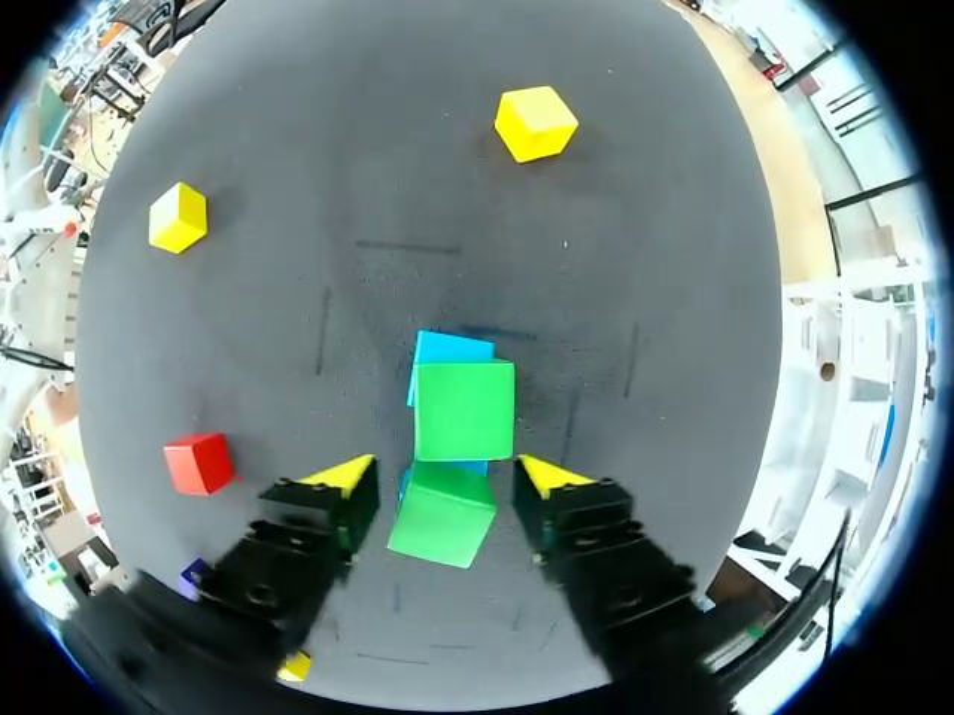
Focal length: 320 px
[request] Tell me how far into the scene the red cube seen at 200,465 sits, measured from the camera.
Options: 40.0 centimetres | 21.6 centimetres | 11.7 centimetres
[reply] 11.7 centimetres
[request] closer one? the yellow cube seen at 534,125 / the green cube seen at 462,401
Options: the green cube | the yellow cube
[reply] the green cube
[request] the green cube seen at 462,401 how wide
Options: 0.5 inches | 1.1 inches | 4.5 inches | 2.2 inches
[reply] 1.1 inches
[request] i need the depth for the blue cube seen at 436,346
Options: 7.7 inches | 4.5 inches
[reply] 4.5 inches
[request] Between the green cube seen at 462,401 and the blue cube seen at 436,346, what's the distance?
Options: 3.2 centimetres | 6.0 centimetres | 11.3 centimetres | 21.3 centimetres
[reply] 3.2 centimetres
